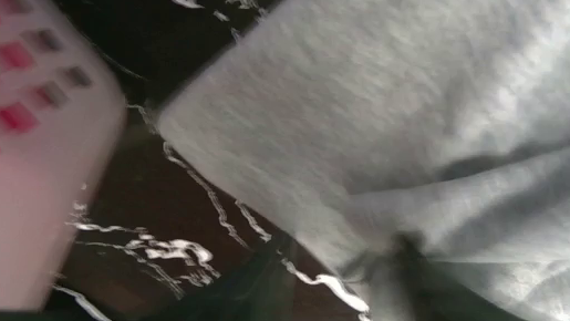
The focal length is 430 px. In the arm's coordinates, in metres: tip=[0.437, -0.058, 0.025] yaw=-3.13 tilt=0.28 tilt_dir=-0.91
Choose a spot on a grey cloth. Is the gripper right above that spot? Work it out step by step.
Grey cloth: at (477, 82)
Spot straight below the gripper: (342, 241)
Offset right in the image ≈ 0.034 m
Offset up in the image ≈ 0.062 m
Image right, in the arm's axes = (cos(yaw), sin(yaw)) = (cos(-3.13), sin(-3.13)) = (-1.000, -0.012)
Image up, in the arm's axes = (-sin(yaw), cos(yaw)) = (0.012, -1.000)
Move = offset right × image right + offset up × image up = 0.034 × (-1.000, -0.012) + 0.062 × (0.012, -1.000) = (-0.033, -0.062) m
Target = tip + move = (0.437, -0.058) + (-0.033, -0.062) = (0.404, -0.120) m
Length of the move = √((-0.033)² + (-0.062)²) = 0.070 m
Lined up (within 0.02 m)? 0.070 ≥ 0.02, so no
